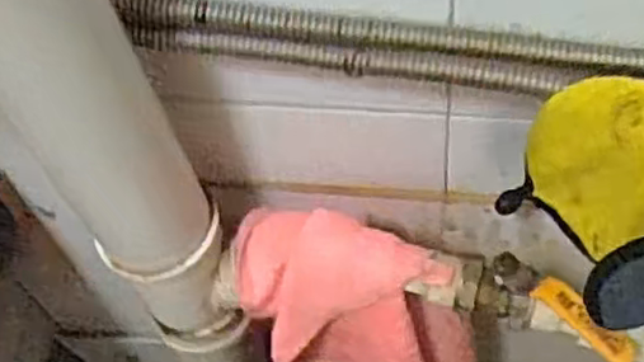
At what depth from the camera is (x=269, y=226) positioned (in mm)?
564

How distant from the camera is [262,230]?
566 millimetres

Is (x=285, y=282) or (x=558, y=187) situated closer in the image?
(x=558, y=187)

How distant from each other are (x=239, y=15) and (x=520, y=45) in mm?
152

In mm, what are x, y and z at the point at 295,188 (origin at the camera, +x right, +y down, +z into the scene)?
(-19, 6, 639)

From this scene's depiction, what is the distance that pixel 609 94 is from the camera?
428 millimetres

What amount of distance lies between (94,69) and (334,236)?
0.182 metres

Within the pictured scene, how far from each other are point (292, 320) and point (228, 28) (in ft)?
0.693

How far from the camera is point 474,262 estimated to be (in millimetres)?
535

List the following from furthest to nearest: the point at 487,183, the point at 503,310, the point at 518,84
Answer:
the point at 487,183, the point at 503,310, the point at 518,84

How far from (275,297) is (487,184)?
165 mm

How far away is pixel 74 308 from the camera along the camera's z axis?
3.111ft

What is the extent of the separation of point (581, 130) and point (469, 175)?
16.5 cm

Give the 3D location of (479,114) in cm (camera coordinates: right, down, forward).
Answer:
(9.9, -4.2, 55.0)

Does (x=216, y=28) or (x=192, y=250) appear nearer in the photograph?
(x=216, y=28)

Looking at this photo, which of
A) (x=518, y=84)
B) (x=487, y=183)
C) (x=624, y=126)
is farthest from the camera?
(x=487, y=183)

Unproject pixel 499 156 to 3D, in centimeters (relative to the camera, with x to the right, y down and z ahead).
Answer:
(12.0, -1.6, 58.9)

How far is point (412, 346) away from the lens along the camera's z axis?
60.7 cm

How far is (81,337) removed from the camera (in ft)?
3.140

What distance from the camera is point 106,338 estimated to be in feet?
3.208

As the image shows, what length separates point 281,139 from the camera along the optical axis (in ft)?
2.079

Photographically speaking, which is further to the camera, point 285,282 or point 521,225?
point 521,225

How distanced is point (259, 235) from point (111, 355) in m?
0.488
